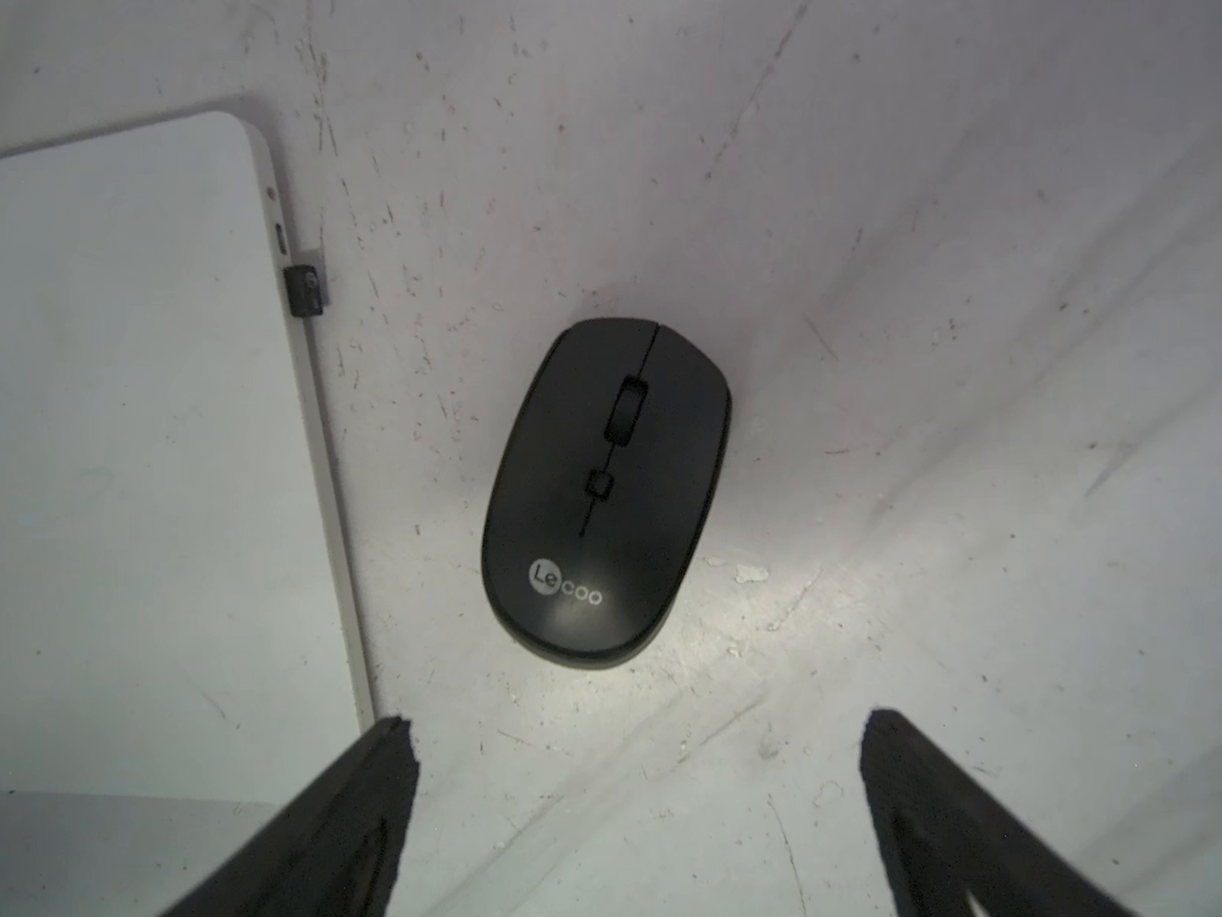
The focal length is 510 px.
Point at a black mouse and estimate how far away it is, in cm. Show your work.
Location: (614, 453)
Edges: (546, 657), (660, 325)
Span in the image = sqrt((660 - 546)^2 + (657 - 325)^2) = 351 px
True span ≈ 9.0 cm
Depth = focal length * true span / span in the image = 510 * 9.0 / 351 = 13.1 cm
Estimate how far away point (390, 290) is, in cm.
16.3
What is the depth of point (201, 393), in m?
0.166
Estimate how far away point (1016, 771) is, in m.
0.156
